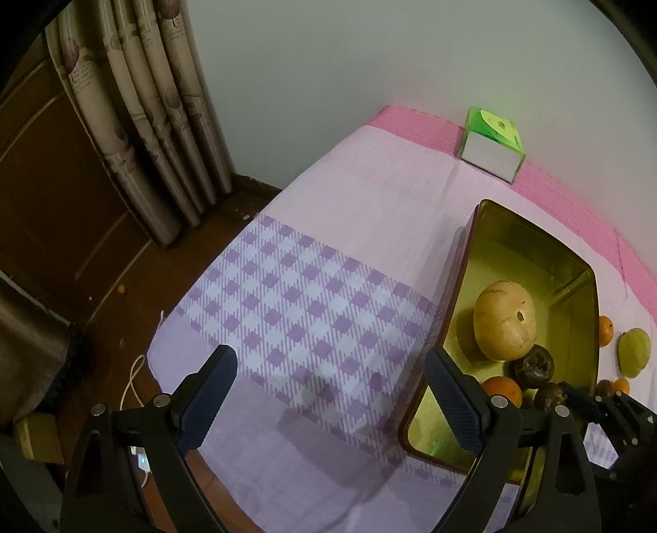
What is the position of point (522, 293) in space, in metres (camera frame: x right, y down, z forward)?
(0.154, 0.013, 0.158)

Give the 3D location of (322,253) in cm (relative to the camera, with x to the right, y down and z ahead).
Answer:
(-0.6, -2.3, 23.7)

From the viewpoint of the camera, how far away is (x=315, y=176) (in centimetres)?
29.3

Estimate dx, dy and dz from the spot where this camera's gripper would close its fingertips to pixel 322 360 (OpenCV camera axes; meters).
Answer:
(-0.005, 0.030, 0.058)

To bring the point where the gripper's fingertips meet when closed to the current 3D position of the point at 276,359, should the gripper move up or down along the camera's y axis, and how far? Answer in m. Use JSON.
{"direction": "down", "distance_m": 0.031}

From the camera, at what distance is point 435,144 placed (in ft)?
1.11

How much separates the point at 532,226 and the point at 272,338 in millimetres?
277

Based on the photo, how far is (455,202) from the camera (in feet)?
0.89

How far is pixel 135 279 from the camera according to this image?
83.3 centimetres

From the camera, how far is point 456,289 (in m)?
0.16

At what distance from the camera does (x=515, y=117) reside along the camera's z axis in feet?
0.95

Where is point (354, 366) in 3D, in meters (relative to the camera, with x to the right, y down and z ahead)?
(0.020, 0.069, 0.186)

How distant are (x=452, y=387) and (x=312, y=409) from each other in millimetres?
123

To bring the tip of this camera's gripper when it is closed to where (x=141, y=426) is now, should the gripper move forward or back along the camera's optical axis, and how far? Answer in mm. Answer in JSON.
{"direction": "back", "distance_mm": 81}

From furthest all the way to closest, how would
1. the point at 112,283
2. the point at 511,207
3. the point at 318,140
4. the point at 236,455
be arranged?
the point at 112,283
the point at 318,140
the point at 511,207
the point at 236,455

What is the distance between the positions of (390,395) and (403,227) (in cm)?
16.3

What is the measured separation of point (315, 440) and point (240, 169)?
1.02 m

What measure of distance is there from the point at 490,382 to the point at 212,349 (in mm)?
226

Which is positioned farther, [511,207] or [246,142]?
[246,142]

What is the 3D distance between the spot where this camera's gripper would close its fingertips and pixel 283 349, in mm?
77

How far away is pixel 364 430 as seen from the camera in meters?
0.16

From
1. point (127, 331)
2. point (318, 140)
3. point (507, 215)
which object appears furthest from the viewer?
point (127, 331)

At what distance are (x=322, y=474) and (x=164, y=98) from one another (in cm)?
96.0

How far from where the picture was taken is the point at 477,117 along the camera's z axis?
0.29m

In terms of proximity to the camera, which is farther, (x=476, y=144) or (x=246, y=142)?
(x=246, y=142)

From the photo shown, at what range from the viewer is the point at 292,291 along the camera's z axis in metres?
0.22

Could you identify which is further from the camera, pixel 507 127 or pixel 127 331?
pixel 127 331
